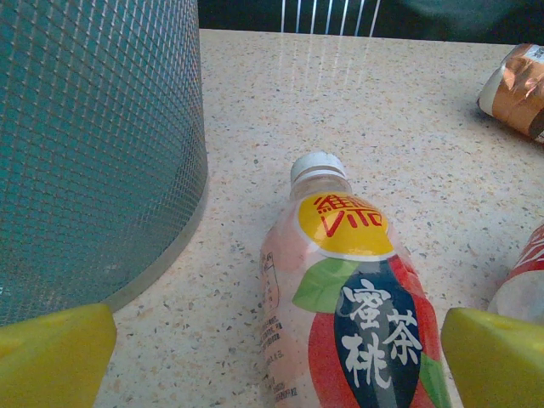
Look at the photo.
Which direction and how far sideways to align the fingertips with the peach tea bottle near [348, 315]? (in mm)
Roughly 22 mm right.
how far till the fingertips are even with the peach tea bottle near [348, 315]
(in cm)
The peach tea bottle near [348, 315] is 0.8 cm ahead.
